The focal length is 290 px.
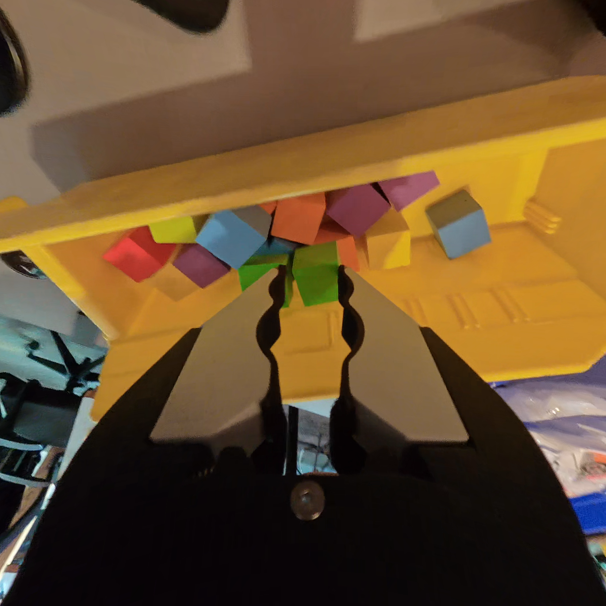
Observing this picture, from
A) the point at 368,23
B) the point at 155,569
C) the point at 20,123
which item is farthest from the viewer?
the point at 20,123

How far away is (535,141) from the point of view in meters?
0.067

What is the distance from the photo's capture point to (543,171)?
0.164 metres

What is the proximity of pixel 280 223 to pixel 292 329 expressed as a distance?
6.0 centimetres

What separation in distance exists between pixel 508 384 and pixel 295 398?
232mm

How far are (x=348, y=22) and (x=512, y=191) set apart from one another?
13.1cm

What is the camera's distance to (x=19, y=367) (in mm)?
2129

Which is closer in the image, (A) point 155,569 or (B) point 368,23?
(A) point 155,569

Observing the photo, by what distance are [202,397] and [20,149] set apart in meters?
0.195

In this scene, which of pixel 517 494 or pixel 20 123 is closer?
pixel 517 494

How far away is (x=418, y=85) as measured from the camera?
14.2 centimetres

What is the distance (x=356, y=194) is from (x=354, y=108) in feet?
0.144

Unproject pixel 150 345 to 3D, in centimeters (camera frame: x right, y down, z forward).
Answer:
(-9.3, 2.6, 18.5)

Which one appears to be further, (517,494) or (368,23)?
(368,23)

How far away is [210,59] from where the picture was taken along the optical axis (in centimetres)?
13.7

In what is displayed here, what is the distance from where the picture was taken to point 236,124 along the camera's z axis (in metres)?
0.155

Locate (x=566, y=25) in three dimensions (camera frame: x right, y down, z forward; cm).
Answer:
(11.7, -12.3, 12.5)

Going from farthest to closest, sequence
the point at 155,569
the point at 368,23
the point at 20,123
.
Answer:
1. the point at 20,123
2. the point at 368,23
3. the point at 155,569

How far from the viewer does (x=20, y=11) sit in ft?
0.419

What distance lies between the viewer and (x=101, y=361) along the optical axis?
1.845 m

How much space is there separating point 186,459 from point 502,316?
0.156 metres

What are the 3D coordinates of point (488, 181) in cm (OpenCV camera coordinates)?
(11.1, -7.2, 17.1)

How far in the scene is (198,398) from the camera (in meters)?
0.072
